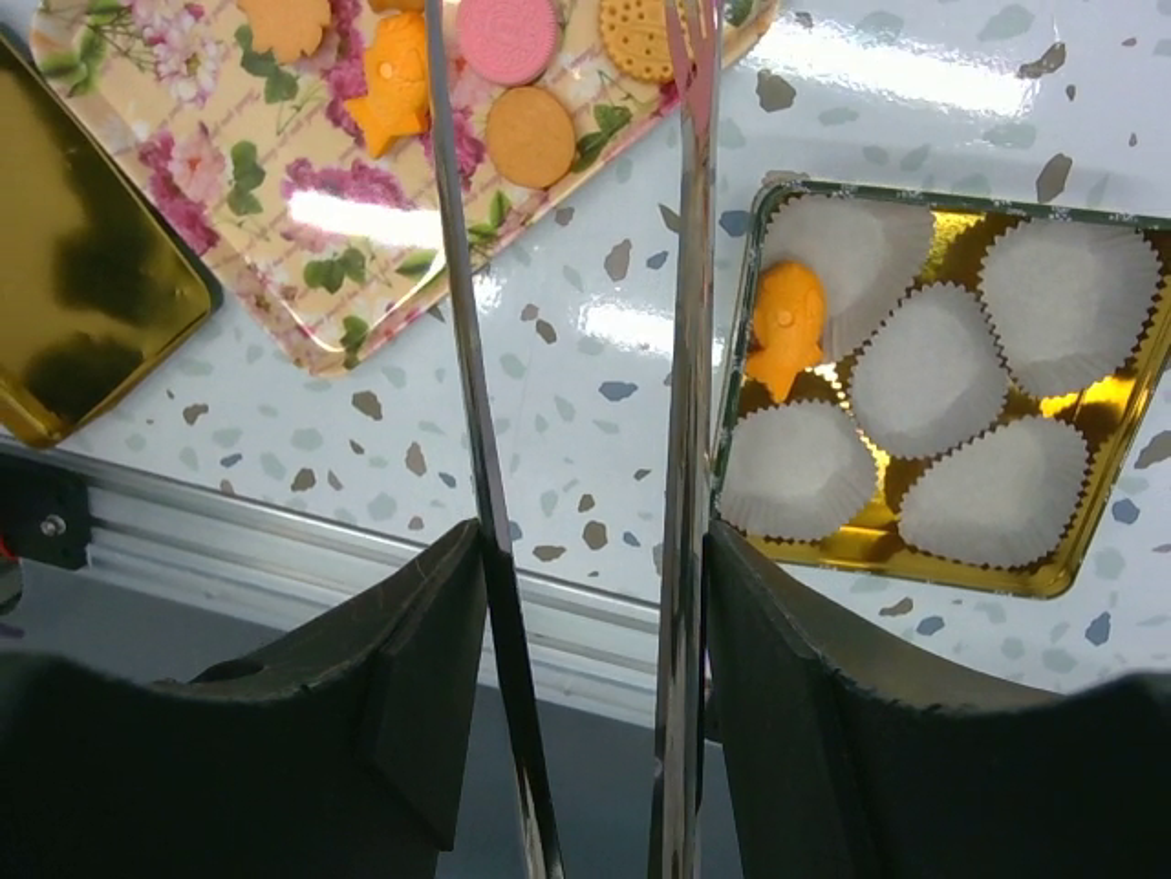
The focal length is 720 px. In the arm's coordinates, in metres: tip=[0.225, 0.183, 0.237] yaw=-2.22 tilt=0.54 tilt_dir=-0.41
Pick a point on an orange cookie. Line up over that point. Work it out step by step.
Orange cookie: at (531, 127)
Going straight down, the gripper lands at: (662, 329)
Error right in the picture ~ -0.060 m
Error up in the picture ~ 0.094 m
Picture right, in the arm's axes = (cos(yaw), sin(yaw)) = (cos(-2.22), sin(-2.22)) = (-0.605, -0.797)
Picture up, in the arm's axes = (-sin(yaw), cos(yaw)) = (0.797, -0.605)
Move = error right * picture right + error up * picture up = -0.060 * (-0.605, -0.797) + 0.094 * (0.797, -0.605) = (0.111, -0.009) m
Goal = tip + move = (0.225, 0.183) + (0.111, -0.009) = (0.336, 0.174) m
Distance to move = sqrt(0.111**2 + (-0.009)**2) = 0.111 m
Lined up before moving (within 0.02 m)? 0.111 >= 0.02, so no
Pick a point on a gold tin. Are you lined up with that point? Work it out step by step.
Gold tin: at (1107, 411)
Going straight down, the gripper lands at: (662, 329)
Error right in the picture ~ 0.201 m
Error up in the picture ~ -0.025 m
Picture right, in the arm's axes = (cos(yaw), sin(yaw)) = (cos(-2.22), sin(-2.22)) = (-0.605, -0.797)
Picture up, in the arm's axes = (-sin(yaw), cos(yaw)) = (0.797, -0.605)
Move = error right * picture right + error up * picture up = 0.201 * (-0.605, -0.797) + (-0.025) * (0.797, -0.605) = (-0.142, -0.145) m
Goal = tip + move = (0.225, 0.183) + (-0.142, -0.145) = (0.083, 0.038) m
Distance to move = sqrt((-0.142)**2 + (-0.145)**2) = 0.203 m
Lined up (within 0.02 m)? 0.203 >= 0.02, so no
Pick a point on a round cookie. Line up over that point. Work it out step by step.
Round cookie: at (505, 37)
Going straight down, the gripper lands at: (662, 329)
Error right in the picture ~ -0.069 m
Error up in the picture ~ 0.129 m
Picture right, in the arm's axes = (cos(yaw), sin(yaw)) = (cos(-2.22), sin(-2.22)) = (-0.605, -0.797)
Picture up, in the arm's axes = (-sin(yaw), cos(yaw)) = (0.797, -0.605)
Move = error right * picture right + error up * picture up = -0.069 * (-0.605, -0.797) + 0.129 * (0.797, -0.605) = (0.145, -0.023) m
Goal = tip + move = (0.225, 0.183) + (0.145, -0.023) = (0.370, 0.160) m
Distance to move = sqrt(0.145**2 + (-0.023)**2) = 0.147 m
Lined up before moving (within 0.02 m)? 0.147 >= 0.02, so no
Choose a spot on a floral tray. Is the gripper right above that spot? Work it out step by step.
Floral tray: at (242, 145)
Going straight down, the gripper lands at: (662, 329)
Error right in the picture ~ -0.206 m
Error up in the picture ~ 0.088 m
Picture right, in the arm's axes = (cos(yaw), sin(yaw)) = (cos(-2.22), sin(-2.22)) = (-0.605, -0.797)
Picture up, in the arm's axes = (-sin(yaw), cos(yaw)) = (0.797, -0.605)
Move = error right * picture right + error up * picture up = -0.206 * (-0.605, -0.797) + 0.088 * (0.797, -0.605) = (0.195, 0.111) m
Goal = tip + move = (0.225, 0.183) + (0.195, 0.111) = (0.420, 0.294) m
Distance to move = sqrt(0.195**2 + 0.111**2) = 0.224 m
Lined up (within 0.02 m)? 0.224 >= 0.02, so no
